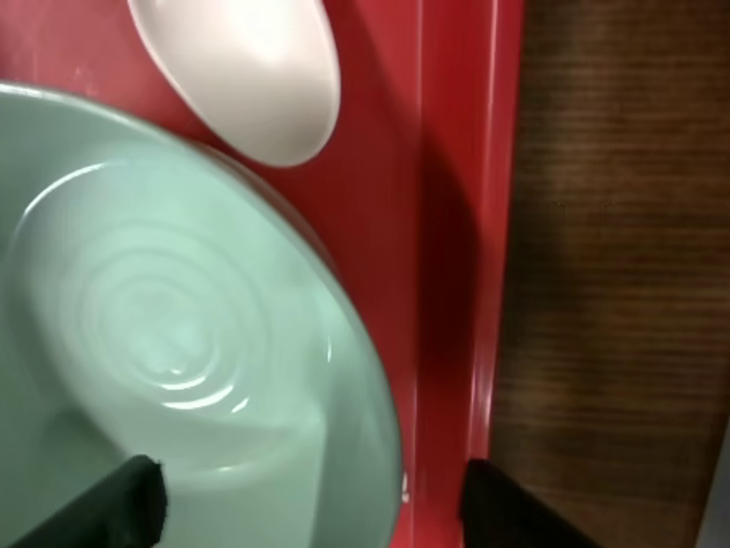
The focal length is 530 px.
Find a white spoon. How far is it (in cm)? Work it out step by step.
Pixel: (243, 50)
Opposite edges: (172, 83), (339, 83)
Size in the image = 339 - 172 = 167 px
Actual size: about 3.4 cm
Depth = focal length * actual size / size in the image = 530 * 3.4 / 167 = 10.8 cm
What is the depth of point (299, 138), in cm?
10.8
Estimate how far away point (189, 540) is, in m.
0.13
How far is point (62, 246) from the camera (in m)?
0.13
